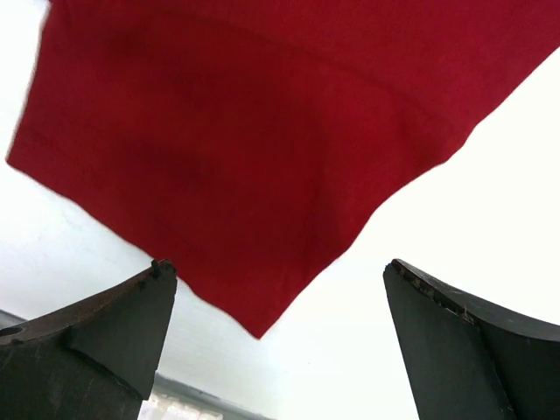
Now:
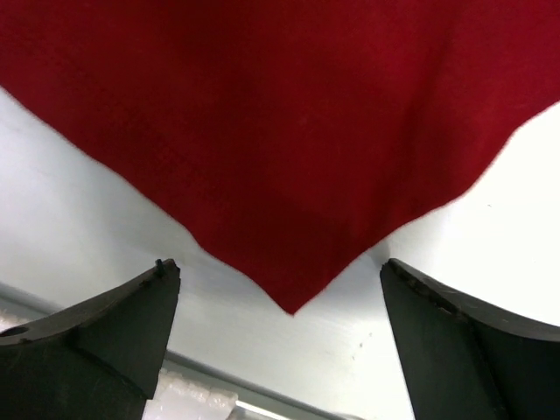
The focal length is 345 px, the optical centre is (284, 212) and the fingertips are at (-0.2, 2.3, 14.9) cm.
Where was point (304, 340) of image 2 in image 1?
[268, 361]
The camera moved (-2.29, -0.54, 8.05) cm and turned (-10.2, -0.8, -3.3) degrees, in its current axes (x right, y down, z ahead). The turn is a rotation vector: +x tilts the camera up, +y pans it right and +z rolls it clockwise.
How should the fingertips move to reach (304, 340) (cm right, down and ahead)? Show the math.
Same point in image 1: (268, 361)
Lens distortion: small
With the camera's turn undone = (268, 361) rotated by (10.2, 0.8, 3.3) degrees = (267, 292)
Shift in y = 292 - 340 = -48 px
Pixels from centre = 292 - 212 = 80 px
Depth = (focal length * move down - pixels from centre * move ahead) / shift = (345 * (-0.54) - 80 * 8.05) / (-48) = (-186.3 - 644) / (-48) = -830.3 / (-48) = 17.3 cm
Right of the camera = (x - centre x) * depth / focal length = (304 - 284) * 17.3 / 345 = 1.0 cm
Down from the camera = (y - centre y) * depth / focal length = (340 - 212) * 17.3 / 345 = 6.4 cm
Offset = (right, down, depth) - fingertips = (1.0, 6.4, 17.3) - (-0.2, 2.3, 14.9) = (1.2, 4.1, 2.4) cm
Between the fingers? no
